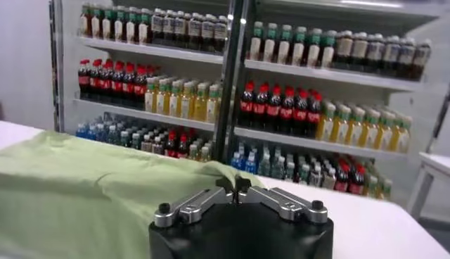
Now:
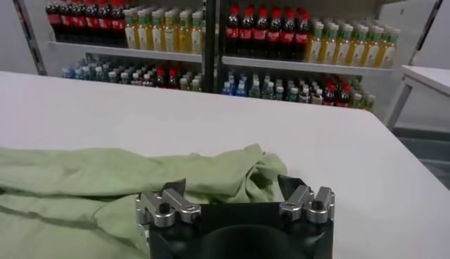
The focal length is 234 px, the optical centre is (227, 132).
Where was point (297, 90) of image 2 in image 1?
[308, 167]
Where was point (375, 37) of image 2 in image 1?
[387, 122]
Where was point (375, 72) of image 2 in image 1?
[389, 155]
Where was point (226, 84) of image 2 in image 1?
[235, 154]
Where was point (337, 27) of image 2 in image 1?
[348, 109]
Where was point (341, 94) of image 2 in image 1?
[355, 176]
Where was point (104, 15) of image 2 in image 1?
[128, 81]
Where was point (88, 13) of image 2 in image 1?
[114, 78]
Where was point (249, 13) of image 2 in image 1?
[263, 90]
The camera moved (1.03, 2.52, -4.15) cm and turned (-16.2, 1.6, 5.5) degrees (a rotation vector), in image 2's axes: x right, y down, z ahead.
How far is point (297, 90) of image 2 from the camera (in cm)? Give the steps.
In image 1: (308, 167)
Lens distortion: small
Without the rotation = (308, 167) rotated by (16.2, -1.6, -5.5) degrees = (301, 93)
Disparity in x = 301 - 297 = 4 px, too small to triangulate
Estimated depth: about 131.1 cm
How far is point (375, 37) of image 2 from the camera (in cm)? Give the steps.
In image 1: (387, 122)
Lens distortion: small
Without the rotation = (387, 122) rotated by (16.2, -1.6, -5.5) degrees = (382, 38)
Disparity in x = 382 - 375 = 7 px, too small to triangulate
Estimated depth: about 115.9 cm
